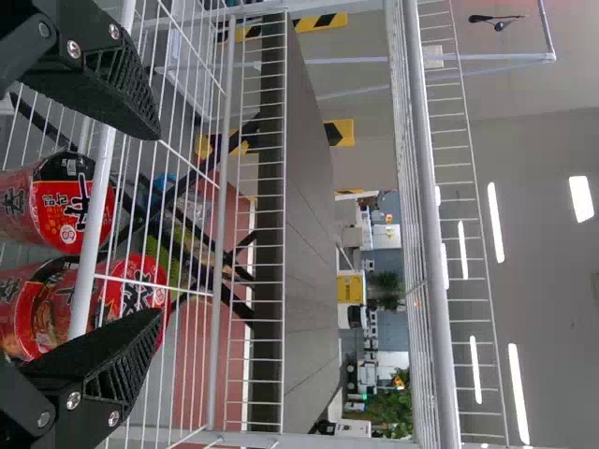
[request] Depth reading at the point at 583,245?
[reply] 2.15 meters
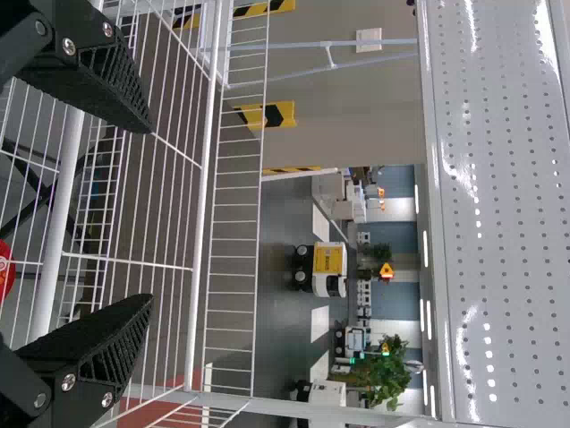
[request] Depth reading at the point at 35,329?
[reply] 0.30 meters
